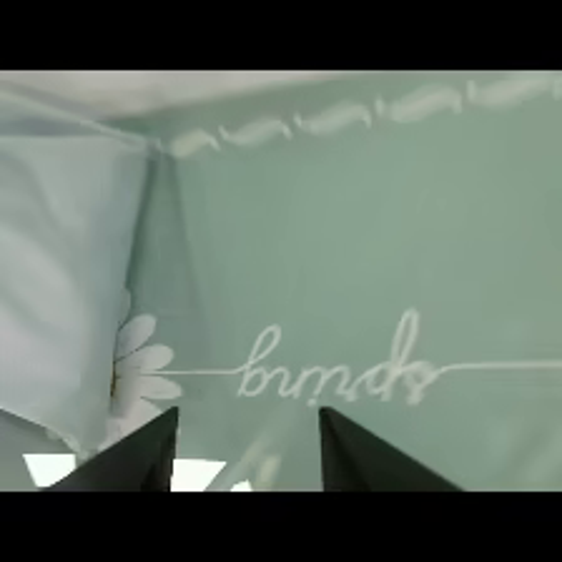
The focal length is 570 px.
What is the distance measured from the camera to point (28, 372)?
1.131 feet

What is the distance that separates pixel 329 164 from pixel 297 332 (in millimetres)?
82

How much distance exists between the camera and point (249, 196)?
10.96 inches

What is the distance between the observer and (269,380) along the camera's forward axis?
0.986 feet

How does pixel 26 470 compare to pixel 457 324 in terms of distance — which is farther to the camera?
pixel 26 470

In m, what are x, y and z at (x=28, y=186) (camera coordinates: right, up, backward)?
(-0.119, 0.069, -0.318)

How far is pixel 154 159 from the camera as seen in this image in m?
0.293

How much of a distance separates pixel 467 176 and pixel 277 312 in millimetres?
107

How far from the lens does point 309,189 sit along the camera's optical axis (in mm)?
266

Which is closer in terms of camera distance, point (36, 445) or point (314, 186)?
point (314, 186)

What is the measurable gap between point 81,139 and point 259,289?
0.404ft

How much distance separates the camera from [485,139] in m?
0.234

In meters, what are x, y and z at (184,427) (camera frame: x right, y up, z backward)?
(-0.034, -0.066, -0.329)

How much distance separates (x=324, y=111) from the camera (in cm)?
25.6

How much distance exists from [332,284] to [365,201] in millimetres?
41

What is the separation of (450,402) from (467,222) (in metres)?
0.083

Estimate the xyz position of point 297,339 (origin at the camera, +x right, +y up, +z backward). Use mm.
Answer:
(27, -14, -288)

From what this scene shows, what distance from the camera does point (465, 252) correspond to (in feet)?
0.810

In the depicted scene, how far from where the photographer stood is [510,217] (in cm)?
23.7

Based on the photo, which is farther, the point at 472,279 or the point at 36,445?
the point at 36,445

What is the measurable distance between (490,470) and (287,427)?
0.325 feet
